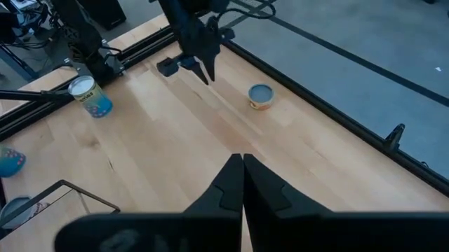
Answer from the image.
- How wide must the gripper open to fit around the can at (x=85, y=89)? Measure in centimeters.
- 6.3 centimeters
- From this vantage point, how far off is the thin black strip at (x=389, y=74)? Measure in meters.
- 1.687 meters
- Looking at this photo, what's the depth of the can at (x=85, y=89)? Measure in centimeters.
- 57.2 centimeters
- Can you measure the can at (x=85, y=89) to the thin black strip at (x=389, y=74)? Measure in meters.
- 1.963 meters
